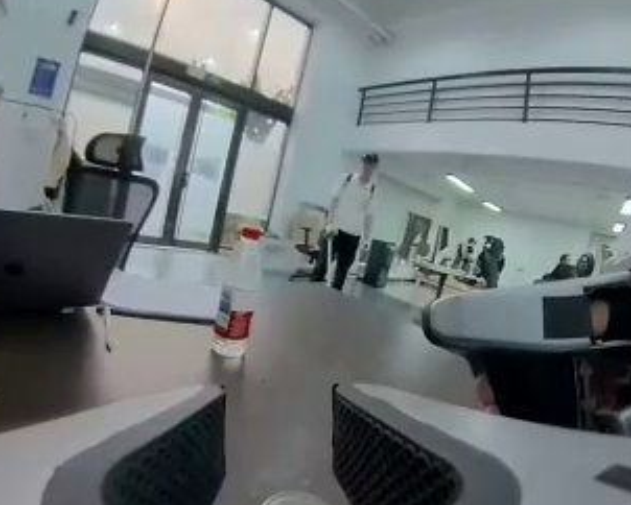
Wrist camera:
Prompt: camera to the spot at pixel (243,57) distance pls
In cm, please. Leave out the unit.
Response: 415.0

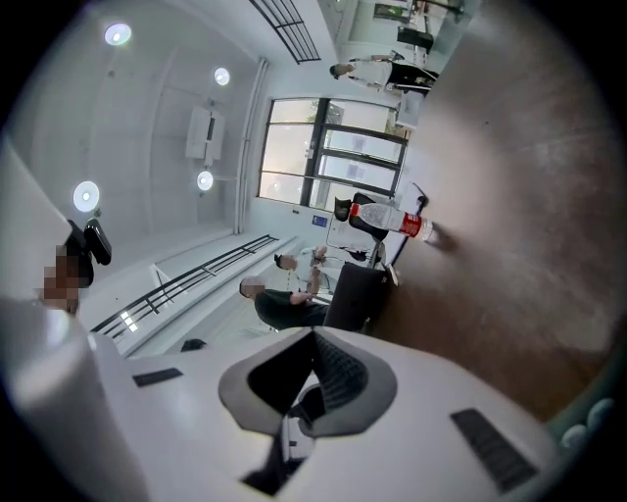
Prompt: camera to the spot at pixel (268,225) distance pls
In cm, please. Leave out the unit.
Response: 461.4

